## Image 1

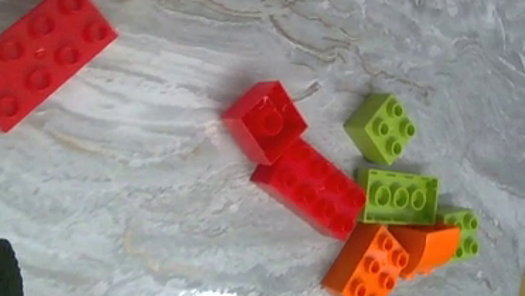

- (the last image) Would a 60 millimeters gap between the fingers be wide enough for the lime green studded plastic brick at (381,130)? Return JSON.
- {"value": true}
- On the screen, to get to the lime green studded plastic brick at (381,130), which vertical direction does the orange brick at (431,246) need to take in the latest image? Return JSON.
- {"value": "up"}
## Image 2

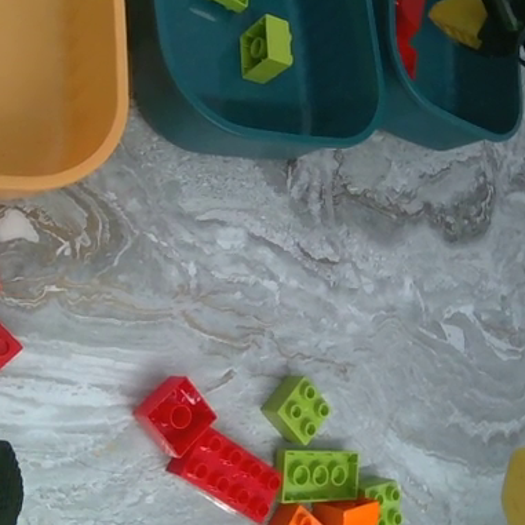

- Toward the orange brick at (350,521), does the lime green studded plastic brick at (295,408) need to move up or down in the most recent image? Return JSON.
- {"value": "down"}
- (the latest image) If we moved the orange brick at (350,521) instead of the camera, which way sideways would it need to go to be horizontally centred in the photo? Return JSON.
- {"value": "left"}
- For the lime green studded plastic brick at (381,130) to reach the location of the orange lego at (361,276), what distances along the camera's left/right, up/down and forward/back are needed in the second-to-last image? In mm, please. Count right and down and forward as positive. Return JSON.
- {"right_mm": -14, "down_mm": 82, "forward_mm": -14}
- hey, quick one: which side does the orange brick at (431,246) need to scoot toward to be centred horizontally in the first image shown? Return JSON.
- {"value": "left"}
